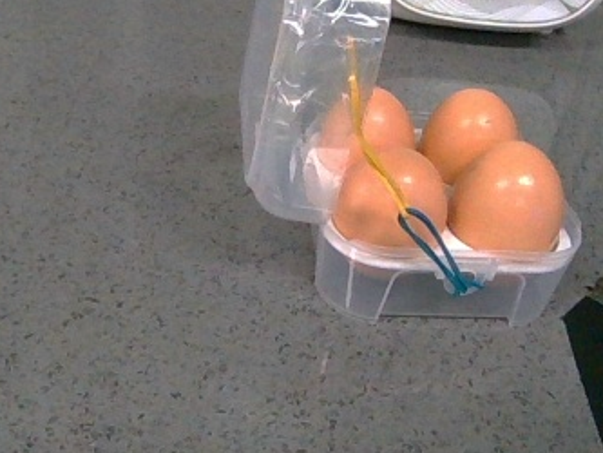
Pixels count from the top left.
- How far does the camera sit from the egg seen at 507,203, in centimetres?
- ~26.0 cm.
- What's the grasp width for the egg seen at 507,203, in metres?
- ~0.038 m.
